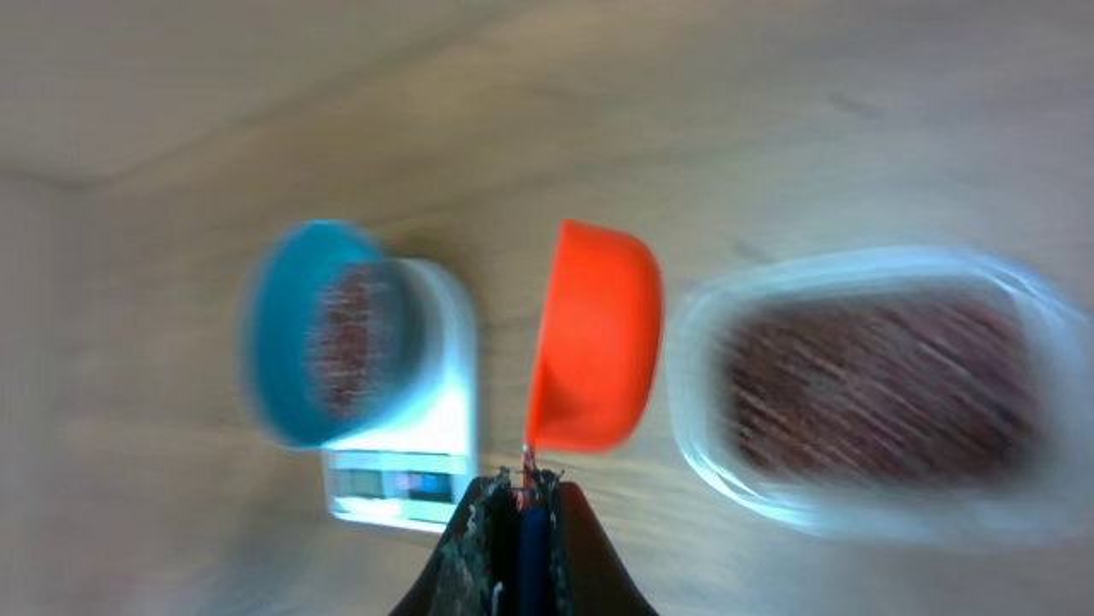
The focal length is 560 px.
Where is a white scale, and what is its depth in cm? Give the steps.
Pixel: (400, 467)
Opposite edges: (376, 522), (466, 296)
Apparent size = √((466 - 376)² + (522 - 296)²) = 243 px
Real size ≈ 20.6 cm
Distance from the camera = focal length · real size / apparent size = 560 · 20.6 / 243 = 47.5 cm
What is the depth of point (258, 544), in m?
0.57
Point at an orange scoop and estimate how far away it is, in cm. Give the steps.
Pixel: (605, 298)
Opposite edges: (581, 451), (615, 231)
Apparent size = √((615 - 581)² + (451 - 231)²) = 223 px
Real size ≈ 5.4 cm
Distance from the camera = focal length · real size / apparent size = 560 · 5.4 / 223 = 13.6 cm
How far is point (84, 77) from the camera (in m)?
0.59
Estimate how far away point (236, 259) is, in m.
0.65
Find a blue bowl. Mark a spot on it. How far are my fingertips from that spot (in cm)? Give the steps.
Where the fingertips would meet: pixel (541, 509), depth ≈ 9.5 cm
Blue bowl: pixel (325, 247), depth ≈ 44.0 cm
Ahead = object depth - fingertip depth = 44.0 - 9.5 = 34.5 cm
Right of the fingertips ≈ -17.2 cm
Down from the fingertips ≈ -8.1 cm
Distance = √(ahead² + right² + down²) = √(34.5² + (-17.2)² + (-8.1)²) = 39.4 cm
